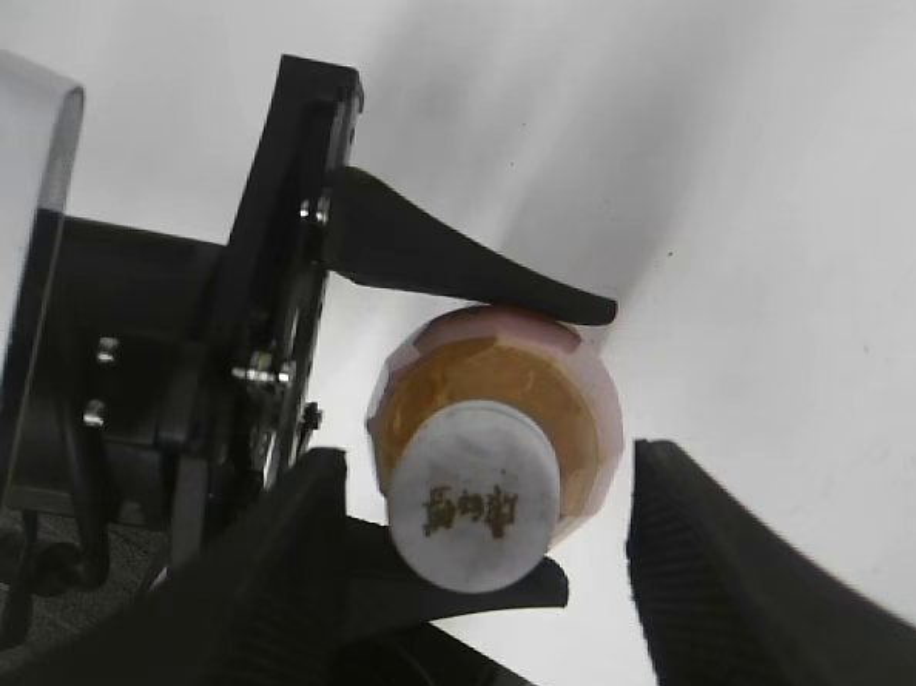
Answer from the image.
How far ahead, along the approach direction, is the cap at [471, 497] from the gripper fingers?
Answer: 0.2 inches.
